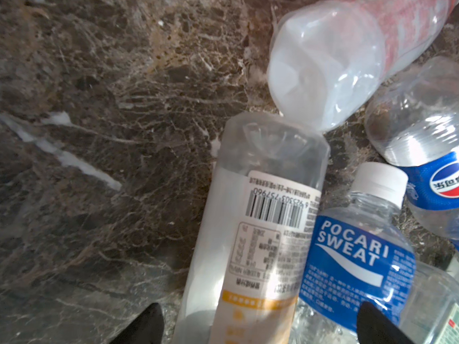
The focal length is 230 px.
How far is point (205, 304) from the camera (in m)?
0.099
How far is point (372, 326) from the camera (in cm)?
8.3
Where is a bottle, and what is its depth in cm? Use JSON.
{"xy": [252, 244], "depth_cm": 9.4}
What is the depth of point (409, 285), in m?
0.119
